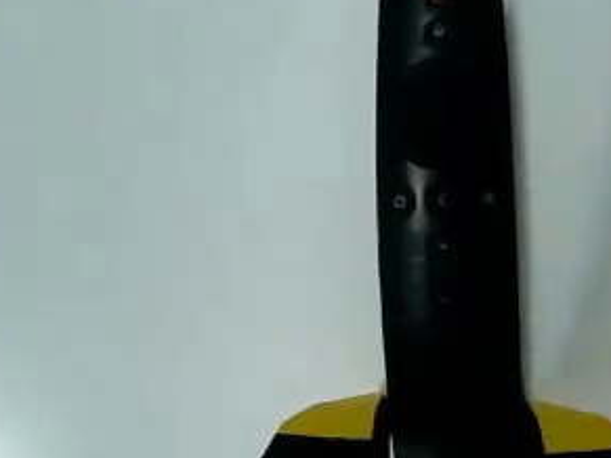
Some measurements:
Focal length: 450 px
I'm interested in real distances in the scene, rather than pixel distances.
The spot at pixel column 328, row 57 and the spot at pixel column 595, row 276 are 11 cm apart.
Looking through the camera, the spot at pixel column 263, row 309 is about 14 cm away.
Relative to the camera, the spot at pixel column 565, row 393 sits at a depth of 11 cm.
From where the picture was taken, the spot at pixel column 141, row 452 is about 17 cm away.
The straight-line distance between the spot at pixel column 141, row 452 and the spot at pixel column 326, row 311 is 12 cm.
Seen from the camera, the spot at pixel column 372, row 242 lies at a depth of 13 cm.
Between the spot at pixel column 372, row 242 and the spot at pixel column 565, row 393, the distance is 7 cm.
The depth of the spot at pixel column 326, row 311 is 13 cm.
